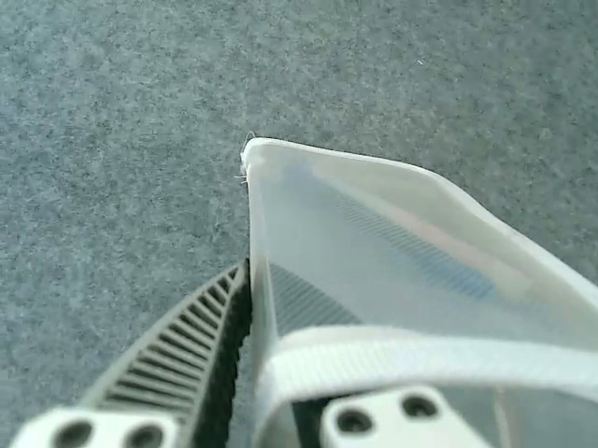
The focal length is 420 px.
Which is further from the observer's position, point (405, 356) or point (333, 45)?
point (333, 45)

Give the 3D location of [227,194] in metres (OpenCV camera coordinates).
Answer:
(-0.042, -0.019, 0.251)

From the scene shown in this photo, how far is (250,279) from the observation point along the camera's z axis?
0.137m

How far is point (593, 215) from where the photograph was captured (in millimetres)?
265

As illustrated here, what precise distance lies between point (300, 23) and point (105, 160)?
0.493 feet

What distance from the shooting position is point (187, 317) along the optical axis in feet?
0.346

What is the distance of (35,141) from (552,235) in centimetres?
31.5

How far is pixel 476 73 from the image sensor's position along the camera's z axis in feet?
0.913

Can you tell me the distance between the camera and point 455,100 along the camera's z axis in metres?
0.274

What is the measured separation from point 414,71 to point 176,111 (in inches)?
6.08

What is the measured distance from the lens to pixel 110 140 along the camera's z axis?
0.251 meters

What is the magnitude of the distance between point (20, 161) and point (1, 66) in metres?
0.062

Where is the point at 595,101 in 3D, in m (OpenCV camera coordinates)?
(0.198, -0.084, 0.280)

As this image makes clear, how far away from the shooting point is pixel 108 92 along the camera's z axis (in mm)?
256

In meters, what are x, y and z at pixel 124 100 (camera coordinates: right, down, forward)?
(-0.105, -0.077, 0.256)

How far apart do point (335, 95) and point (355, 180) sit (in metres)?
0.057

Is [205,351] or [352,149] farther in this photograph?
[352,149]

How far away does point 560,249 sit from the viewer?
26.0 centimetres

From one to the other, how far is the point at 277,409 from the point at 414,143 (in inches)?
8.60

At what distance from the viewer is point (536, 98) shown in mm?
278
